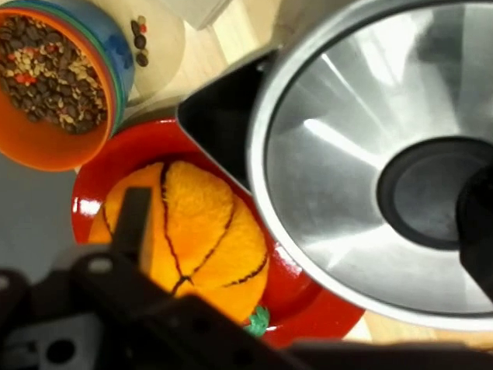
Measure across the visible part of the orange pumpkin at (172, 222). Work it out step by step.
Actual size ≈ 13.1 cm
Edge pixels: (112, 188), (266, 276)
Size in pixels = √((266 - 112)² + (276 - 188)²) = 177 px
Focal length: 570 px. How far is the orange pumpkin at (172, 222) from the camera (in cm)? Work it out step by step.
Distance from the camera = focal length · actual size / size in pixels = 570 · 13.1 / 177 = 42.2 cm
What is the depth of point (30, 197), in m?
2.010
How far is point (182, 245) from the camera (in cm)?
38.6
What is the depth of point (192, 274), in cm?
38.9
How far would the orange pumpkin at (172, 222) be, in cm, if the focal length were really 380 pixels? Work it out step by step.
Distance from the camera = focal length · actual size / size in pixels = 380 · 13.1 / 177 = 28.1 cm
